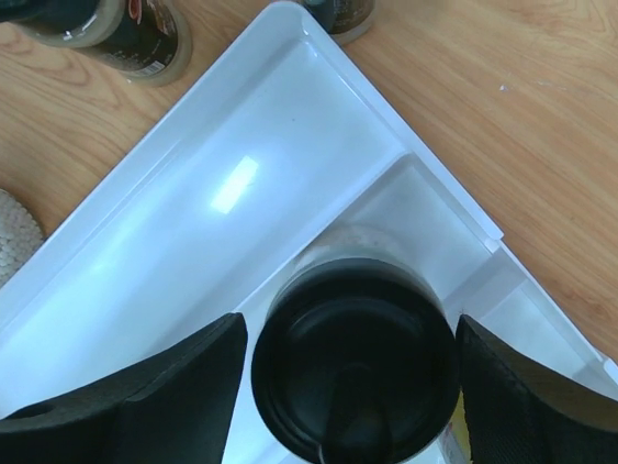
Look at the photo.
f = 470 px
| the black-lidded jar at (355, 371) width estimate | 6.2 cm. |
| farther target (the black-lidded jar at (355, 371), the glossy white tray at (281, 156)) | The glossy white tray. |
